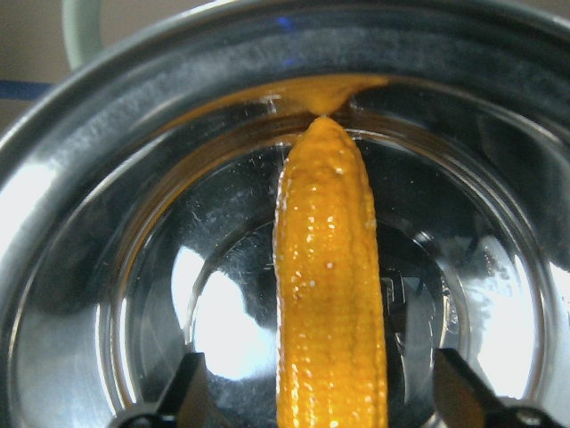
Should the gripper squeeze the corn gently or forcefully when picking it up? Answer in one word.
Gently
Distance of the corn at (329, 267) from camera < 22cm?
yes
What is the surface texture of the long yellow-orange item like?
It is covered in rows of small, rounded bumps.
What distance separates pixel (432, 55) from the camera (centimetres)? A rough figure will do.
12
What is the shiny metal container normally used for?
It is normally used for holding, mixing or cooking food.
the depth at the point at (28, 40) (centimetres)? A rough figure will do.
23
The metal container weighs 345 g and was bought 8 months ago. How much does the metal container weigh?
The metal container weighs 345 g.
